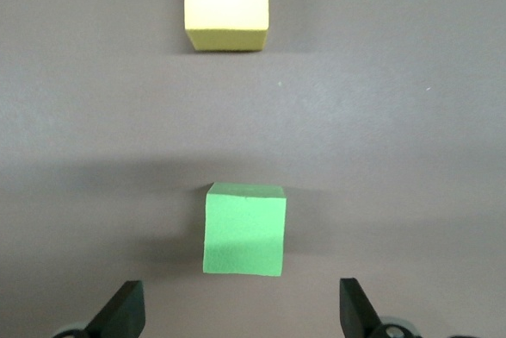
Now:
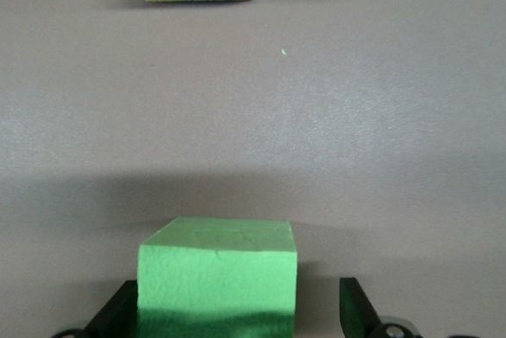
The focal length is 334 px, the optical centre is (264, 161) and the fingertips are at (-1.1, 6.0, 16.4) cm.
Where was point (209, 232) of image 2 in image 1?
[237, 189]
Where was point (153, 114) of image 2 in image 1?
[196, 119]
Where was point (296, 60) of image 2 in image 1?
[287, 89]
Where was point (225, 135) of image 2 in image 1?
[242, 134]
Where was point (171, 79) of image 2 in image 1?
[209, 98]
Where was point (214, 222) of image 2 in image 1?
[238, 185]
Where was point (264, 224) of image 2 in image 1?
[267, 187]
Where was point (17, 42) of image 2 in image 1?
[114, 74]
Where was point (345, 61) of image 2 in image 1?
[317, 89]
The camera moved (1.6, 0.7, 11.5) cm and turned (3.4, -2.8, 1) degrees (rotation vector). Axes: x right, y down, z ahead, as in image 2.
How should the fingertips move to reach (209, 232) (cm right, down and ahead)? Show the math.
Same point in image 1: (237, 189)
Lens distortion: small
Corrected for the turn = (237, 189) rotated by (-3.4, 2.8, -1) degrees = (254, 209)
Shift in x = 254 - 209 = 45 px
Pixels from centre = 254 - 264 = -10 px
Depth = (focal length * move right - pixels from centre * move ahead) / shift = (334 * 1.6 - (-10) * 11.5) / 45 = (534.4 - (-115)) / 45 = 649.4 / 45 = 14.4 cm
Right of the camera = (x - centre x) * depth / focal length = (209 - 264) * 14.4 / 334 = -2.4 cm
Down from the camera = (y - centre y) * depth / focal length = (232 - 161) * 14.4 / 334 = 3.1 cm
From the fingertips = (right, down, depth) - fingertips = (-2.4, 3.1, 14.4) - (-1.1, 6.0, 16.4) = (-1.3, -2.9, -2.0) cm
Would the fingertips close on that exact spot? no
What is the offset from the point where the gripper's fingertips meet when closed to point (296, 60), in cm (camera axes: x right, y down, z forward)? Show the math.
Same point in image 1: (287, 89)
Lens distortion: small
Corrected for the turn = (287, 89) rotated by (-3.4, 2.8, -1) degrees = (302, 109)
Shift in y = 109 - 60 = 49 px
Pixels from centre = 109 - 161 = -52 px
Depth = (focal length * move down - pixels from centre * move ahead) / shift = (334 * 0.7 - (-52) * 11.5) / 49 = (233.8 - (-598)) / 49 = 831.8 / 49 = 17.0 cm
Right of the camera = (x - centre x) * depth / focal length = (296 - 264) * 17.0 / 334 = 1.6 cm
Down from the camera = (y - centre y) * depth / focal length = (60 - 161) * 17.0 / 334 = -5.1 cm
From the fingertips = (right, down, depth) - fingertips = (1.6, -5.1, 17.0) - (-1.1, 6.0, 16.4) = (2.7, -11.1, 0.6) cm
Would the fingertips close on that exact spot? no
